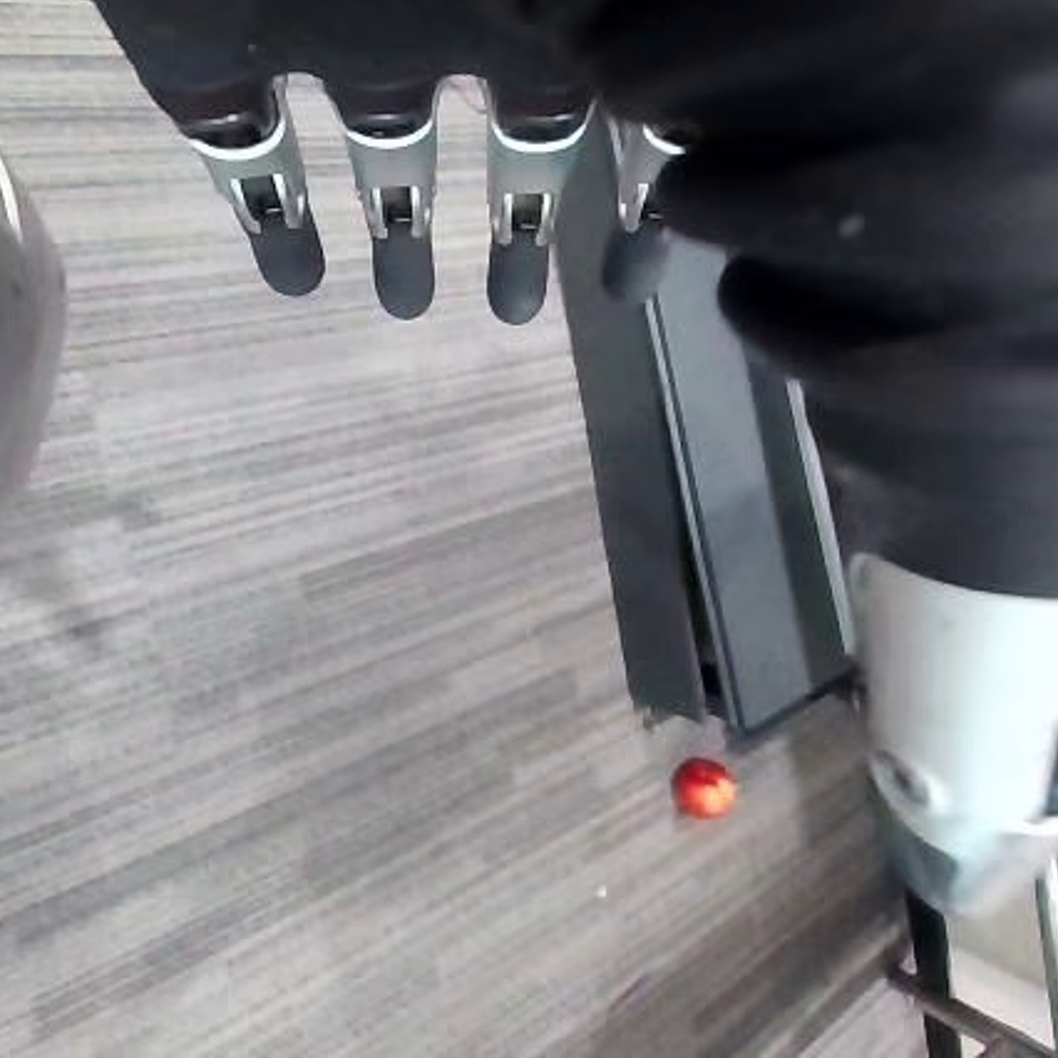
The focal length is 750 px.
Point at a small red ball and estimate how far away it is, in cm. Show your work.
Pixel: (701, 783)
Edge pixels: (674, 788), (736, 788)
Apparent span = 736 − 674 = 62 px
Actual span ≈ 6.6 cm
Depth = focal length × actual span / apparent span = 750 × 6.6 / 62 = 79.8 cm
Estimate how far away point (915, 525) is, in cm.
7.3
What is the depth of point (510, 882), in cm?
73.4
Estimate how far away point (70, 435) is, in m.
0.58
